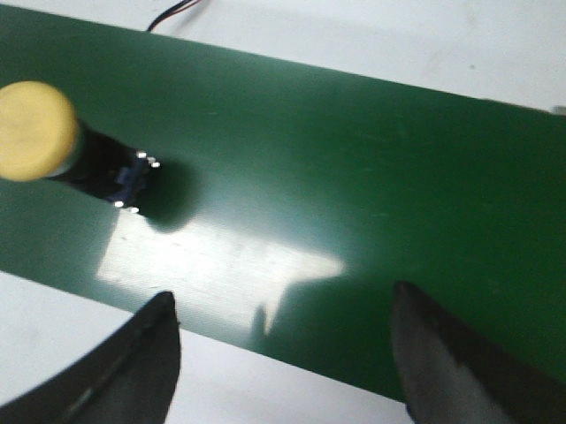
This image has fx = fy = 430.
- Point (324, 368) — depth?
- ~0.200 m.
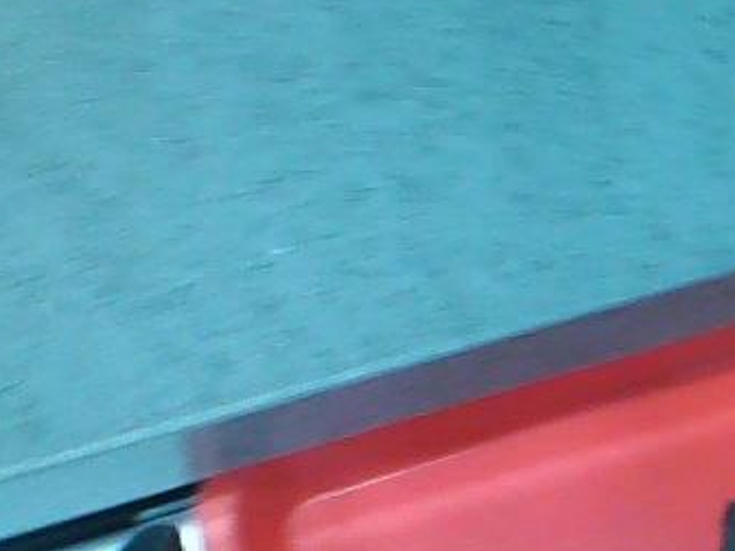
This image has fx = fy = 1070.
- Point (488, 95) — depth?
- ~0.339 m.
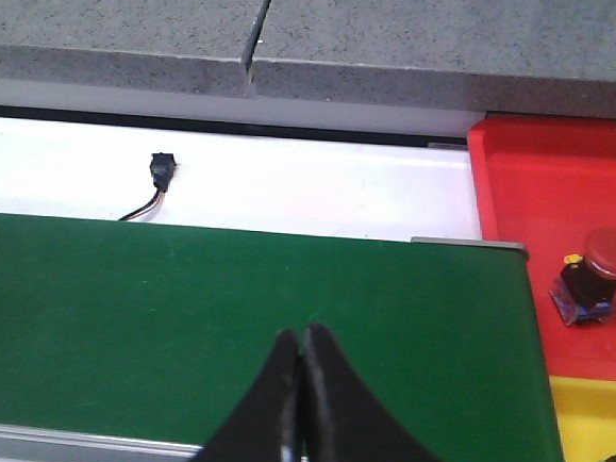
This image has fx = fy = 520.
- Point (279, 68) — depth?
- ~0.459 m.
